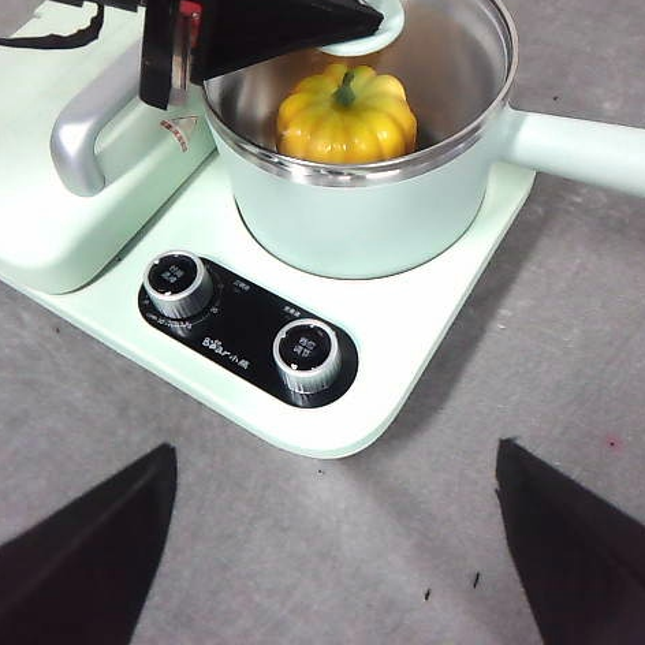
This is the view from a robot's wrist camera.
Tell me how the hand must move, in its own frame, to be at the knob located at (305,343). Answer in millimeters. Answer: 15 mm left; 52 mm down; 176 mm forward.
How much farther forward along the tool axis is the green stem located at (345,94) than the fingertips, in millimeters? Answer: 258 mm forward.
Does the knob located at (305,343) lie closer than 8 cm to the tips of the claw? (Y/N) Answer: N.
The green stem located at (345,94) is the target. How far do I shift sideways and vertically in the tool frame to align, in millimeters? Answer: 6 mm right; 62 mm up.
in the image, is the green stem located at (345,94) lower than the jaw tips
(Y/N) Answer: N.
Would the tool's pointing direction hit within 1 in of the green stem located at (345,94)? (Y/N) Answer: N.
